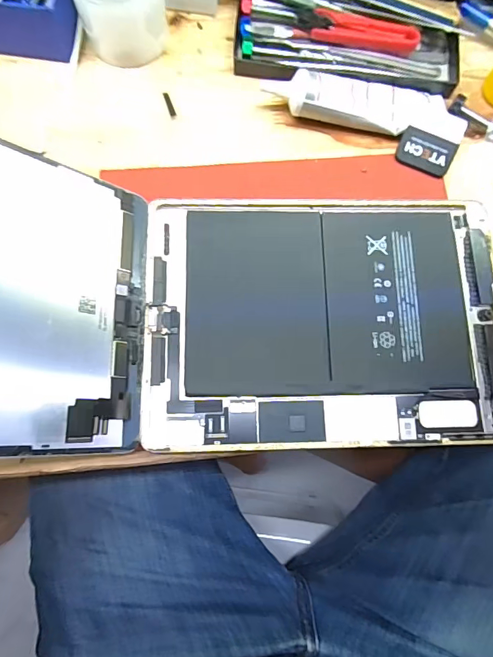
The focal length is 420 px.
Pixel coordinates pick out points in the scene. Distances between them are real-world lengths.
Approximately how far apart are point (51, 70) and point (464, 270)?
1.111 ft

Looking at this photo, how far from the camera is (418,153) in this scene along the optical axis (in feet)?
1.009

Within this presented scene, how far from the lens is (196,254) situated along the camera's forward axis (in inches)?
11.18

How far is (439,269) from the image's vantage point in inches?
11.22

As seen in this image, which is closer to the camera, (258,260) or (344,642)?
(258,260)

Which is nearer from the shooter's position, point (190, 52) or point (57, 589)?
point (190, 52)

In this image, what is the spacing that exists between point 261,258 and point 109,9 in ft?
0.665

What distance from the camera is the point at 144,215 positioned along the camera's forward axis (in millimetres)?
282

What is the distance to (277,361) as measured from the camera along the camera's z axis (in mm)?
270

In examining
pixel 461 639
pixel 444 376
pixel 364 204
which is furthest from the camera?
pixel 461 639

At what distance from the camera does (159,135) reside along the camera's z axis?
1.038 feet

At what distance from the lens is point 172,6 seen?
1.124 feet

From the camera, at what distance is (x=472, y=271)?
0.286 metres

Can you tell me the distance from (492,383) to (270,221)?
18.2 centimetres

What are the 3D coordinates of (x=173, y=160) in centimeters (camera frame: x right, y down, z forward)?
(-5.4, -12.3, 31.2)

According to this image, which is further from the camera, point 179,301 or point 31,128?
point 31,128

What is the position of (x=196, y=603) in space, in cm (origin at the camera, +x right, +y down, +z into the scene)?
(-4.5, 24.9, 36.8)

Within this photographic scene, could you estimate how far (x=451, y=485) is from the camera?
45.7cm

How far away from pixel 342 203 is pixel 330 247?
3.7cm

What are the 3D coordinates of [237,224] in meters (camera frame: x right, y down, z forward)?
(-0.006, -0.071, 0.292)

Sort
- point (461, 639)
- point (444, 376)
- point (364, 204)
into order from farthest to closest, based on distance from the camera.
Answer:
1. point (461, 639)
2. point (364, 204)
3. point (444, 376)

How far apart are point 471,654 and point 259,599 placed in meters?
0.197

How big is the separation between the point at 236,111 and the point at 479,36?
21.1 cm
